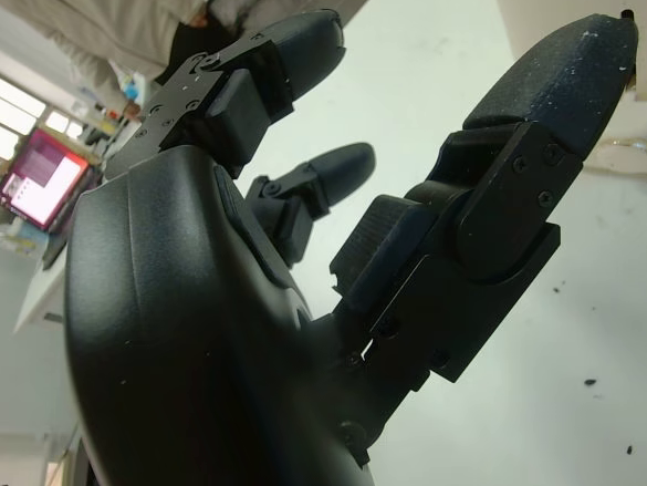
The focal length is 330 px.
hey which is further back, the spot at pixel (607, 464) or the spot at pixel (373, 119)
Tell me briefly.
The spot at pixel (373, 119), by depth.
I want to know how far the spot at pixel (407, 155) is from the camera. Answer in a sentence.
I'd say 29.6 centimeters.
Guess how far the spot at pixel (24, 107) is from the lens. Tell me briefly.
261.6 centimeters or so.
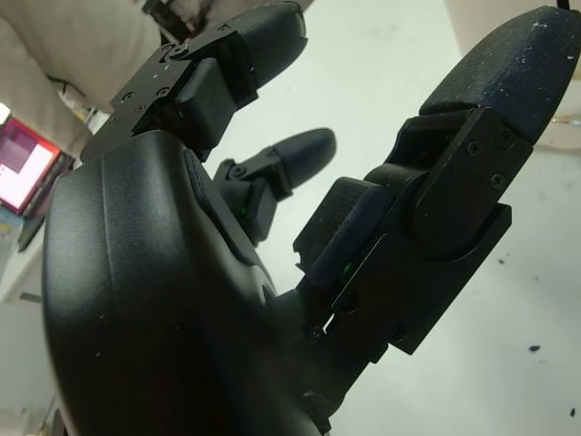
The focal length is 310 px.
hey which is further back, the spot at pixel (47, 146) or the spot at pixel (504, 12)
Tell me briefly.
The spot at pixel (47, 146), by depth.
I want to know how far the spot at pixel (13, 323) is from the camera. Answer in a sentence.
I'd say 169.7 centimeters.
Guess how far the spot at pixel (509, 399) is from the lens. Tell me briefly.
17.2 centimeters or so.
